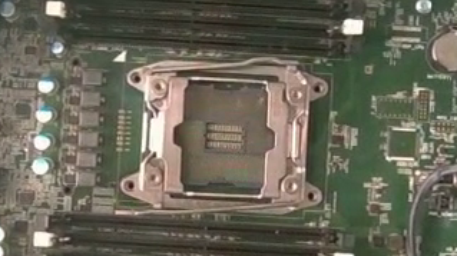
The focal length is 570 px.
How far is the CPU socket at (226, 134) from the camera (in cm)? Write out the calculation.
Actual size: about 8.3 cm
Edges: (143, 130), (305, 138)
Apparent size = sqrt((305 - 143)^2 + (138 - 130)^2) = 162 px
Depth = focal length * actual size / apparent size = 570 * 8.3 / 162 = 29.2 cm
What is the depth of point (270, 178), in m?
0.290
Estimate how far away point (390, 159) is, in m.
0.295
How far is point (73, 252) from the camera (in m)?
0.292
